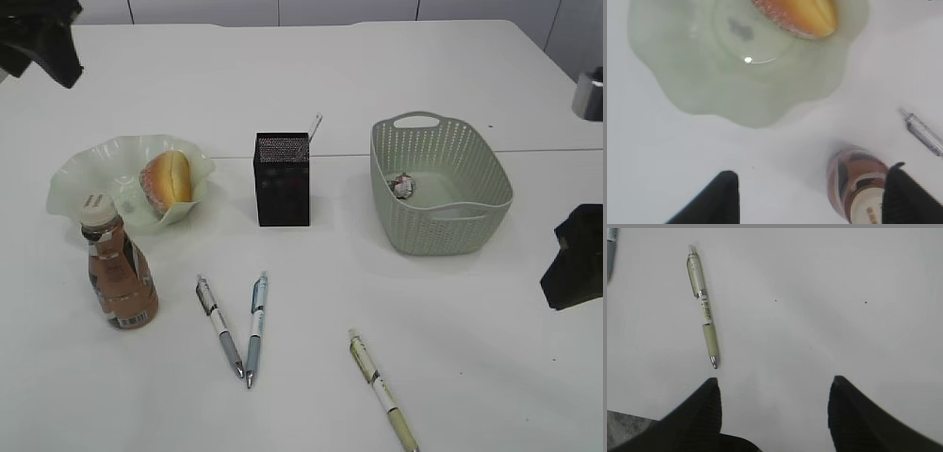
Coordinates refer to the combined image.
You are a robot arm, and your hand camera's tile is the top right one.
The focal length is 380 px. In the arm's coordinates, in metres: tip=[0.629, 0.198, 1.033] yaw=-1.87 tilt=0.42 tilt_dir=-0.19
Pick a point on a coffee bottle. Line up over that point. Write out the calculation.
Coffee bottle: at (861, 195)
Going straight down, the gripper lands at: (819, 141)
Gap right in the image ≈ 0.026 m
Gap up in the image ≈ -0.021 m
Image right, in the arm's axes = (cos(yaw), sin(yaw)) = (cos(-1.87), sin(-1.87)) = (-0.295, -0.956)
Image up, in the arm's axes = (-sin(yaw), cos(yaw)) = (0.956, -0.295)
Move = gap right × image right + gap up × image up = 0.026 × (-0.295, -0.956) + (-0.021) × (0.956, -0.295) = (-0.028, -0.019) m
Target = tip + move = (0.629, 0.198) + (-0.028, -0.019) = (0.601, 0.179) m
Distance to move = √((-0.028)² + (-0.019)²) = 0.034 m
Lined up before moving (within 0.02 m)? 0.034 ≥ 0.02, so no
